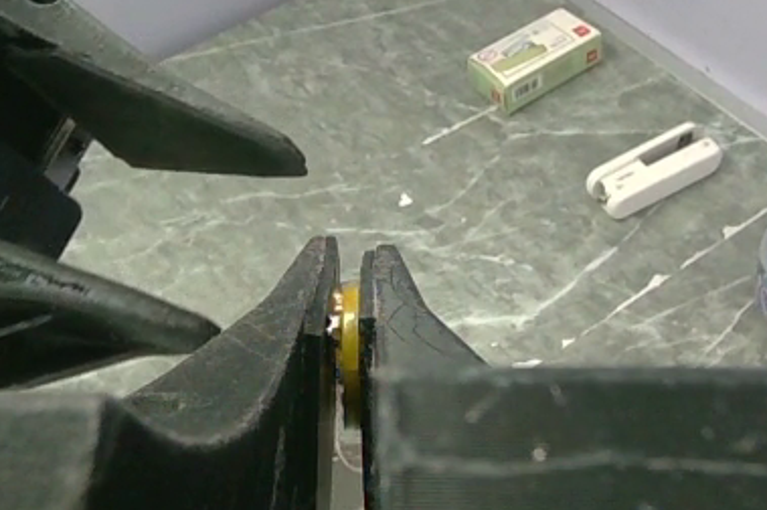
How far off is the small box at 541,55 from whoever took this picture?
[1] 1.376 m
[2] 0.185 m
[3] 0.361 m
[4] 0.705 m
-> [4]
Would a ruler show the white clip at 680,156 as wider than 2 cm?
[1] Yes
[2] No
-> [1]
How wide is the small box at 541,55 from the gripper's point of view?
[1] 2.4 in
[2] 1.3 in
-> [1]
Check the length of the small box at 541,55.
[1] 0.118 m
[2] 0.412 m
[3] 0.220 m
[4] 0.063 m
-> [1]
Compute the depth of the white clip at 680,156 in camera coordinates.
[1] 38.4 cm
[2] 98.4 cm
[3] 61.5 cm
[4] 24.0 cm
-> [3]
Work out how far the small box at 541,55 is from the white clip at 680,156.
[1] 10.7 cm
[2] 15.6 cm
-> [2]
